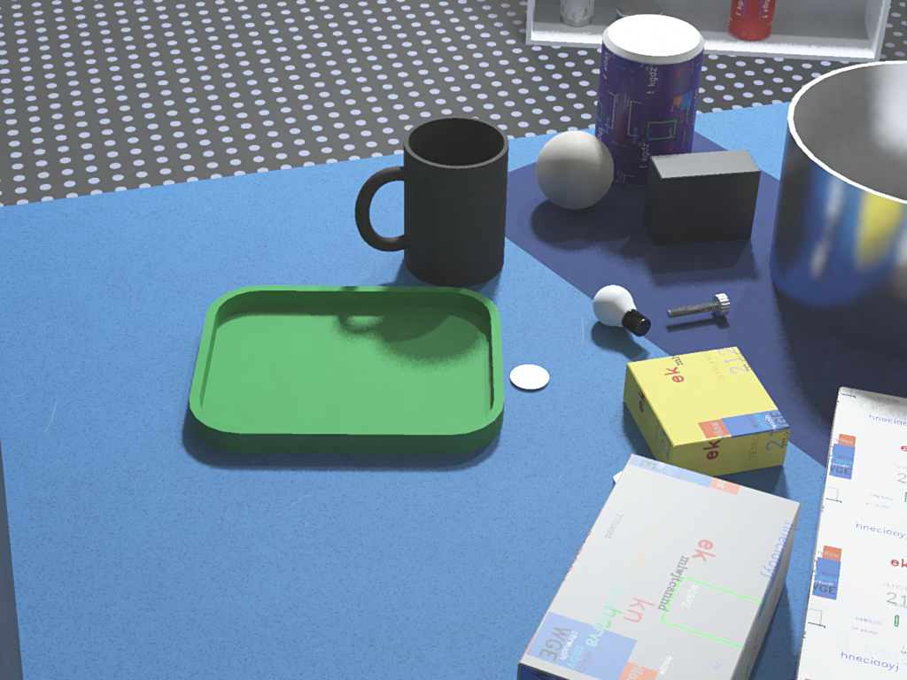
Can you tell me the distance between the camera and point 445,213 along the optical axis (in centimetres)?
104.0

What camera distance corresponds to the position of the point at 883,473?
895 mm

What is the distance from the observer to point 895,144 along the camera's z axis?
1139mm

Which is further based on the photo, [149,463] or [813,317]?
[813,317]

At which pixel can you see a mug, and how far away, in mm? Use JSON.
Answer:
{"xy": [446, 201], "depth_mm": 1034}

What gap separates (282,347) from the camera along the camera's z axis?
1.014 m

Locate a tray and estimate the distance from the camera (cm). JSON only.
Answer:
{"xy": [349, 370], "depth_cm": 99.5}

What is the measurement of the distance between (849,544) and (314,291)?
390mm

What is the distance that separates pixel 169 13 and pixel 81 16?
0.544 ft

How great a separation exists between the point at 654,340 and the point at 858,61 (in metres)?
2.010

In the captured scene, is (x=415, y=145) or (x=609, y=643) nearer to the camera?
(x=609, y=643)

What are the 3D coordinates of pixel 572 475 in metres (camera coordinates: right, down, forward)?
(0.070, 0.080, 0.924)

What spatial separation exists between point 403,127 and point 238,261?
5.219ft

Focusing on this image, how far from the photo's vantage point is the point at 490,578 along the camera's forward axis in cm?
85.6

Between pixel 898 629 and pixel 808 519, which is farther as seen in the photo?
pixel 808 519

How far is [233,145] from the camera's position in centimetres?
260.1

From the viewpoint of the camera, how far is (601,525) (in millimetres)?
807

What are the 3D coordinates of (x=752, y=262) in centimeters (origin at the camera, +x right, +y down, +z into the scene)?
(21.0, -5.4, 110.5)

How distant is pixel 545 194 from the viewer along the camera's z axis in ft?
3.753
